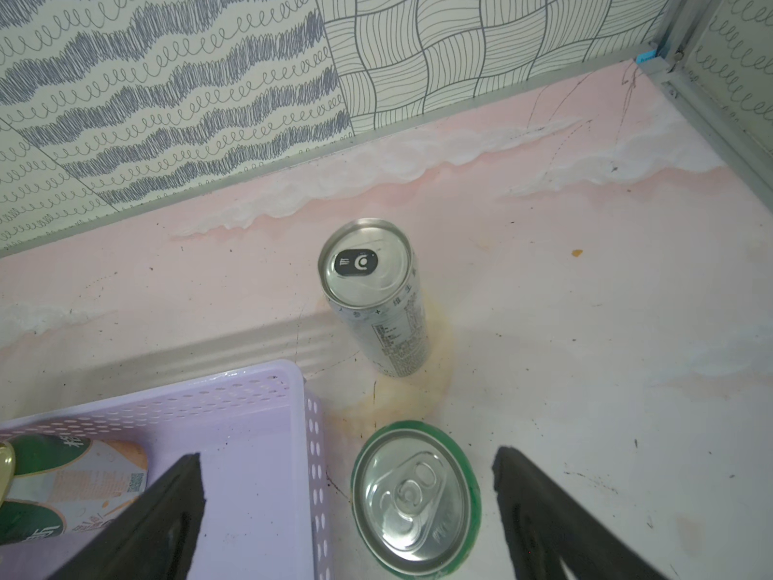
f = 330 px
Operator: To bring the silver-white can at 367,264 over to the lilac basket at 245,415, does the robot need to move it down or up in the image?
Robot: Down
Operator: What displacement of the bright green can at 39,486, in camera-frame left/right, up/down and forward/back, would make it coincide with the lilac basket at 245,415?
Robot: Right 115 millimetres; up 12 millimetres; forward 87 millimetres
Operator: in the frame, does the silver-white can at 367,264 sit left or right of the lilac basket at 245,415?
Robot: Right
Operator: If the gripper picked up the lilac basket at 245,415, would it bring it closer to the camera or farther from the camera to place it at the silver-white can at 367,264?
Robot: Closer
